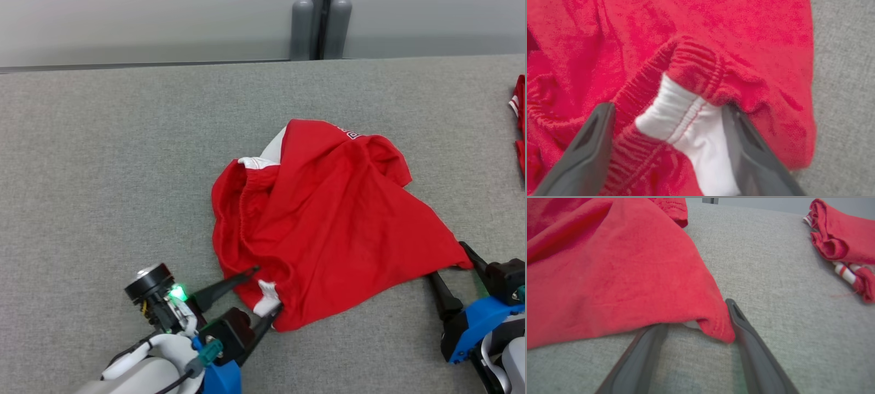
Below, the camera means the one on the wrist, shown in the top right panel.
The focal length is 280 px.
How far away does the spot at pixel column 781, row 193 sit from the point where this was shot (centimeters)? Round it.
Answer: Approximately 7 centimeters
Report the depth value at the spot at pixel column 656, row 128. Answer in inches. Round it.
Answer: Approximately 4 inches
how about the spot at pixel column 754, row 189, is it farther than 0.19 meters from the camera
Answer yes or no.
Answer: No
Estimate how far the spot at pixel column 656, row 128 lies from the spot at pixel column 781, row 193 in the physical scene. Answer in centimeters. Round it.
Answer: Approximately 5 centimeters
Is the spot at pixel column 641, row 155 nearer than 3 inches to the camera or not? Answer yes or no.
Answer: No
